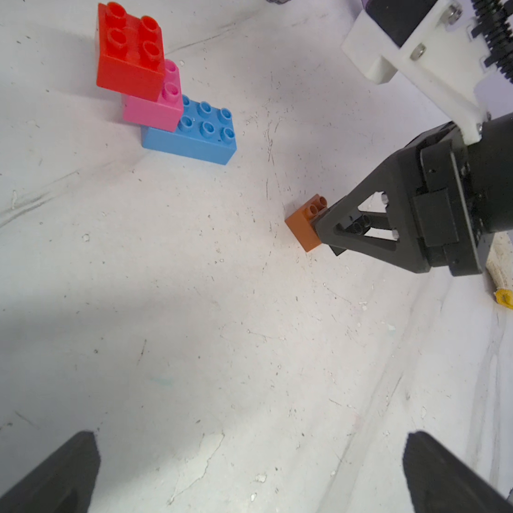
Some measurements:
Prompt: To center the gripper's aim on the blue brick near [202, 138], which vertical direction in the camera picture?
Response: up

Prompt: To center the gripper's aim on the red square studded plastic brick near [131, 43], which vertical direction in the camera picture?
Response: up

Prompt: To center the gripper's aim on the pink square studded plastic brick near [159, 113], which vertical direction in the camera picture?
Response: up

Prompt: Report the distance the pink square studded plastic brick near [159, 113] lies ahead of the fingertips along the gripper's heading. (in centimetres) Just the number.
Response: 14.3

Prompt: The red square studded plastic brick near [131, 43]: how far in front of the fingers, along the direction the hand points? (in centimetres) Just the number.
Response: 13.0

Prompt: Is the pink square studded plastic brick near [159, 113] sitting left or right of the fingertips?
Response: left

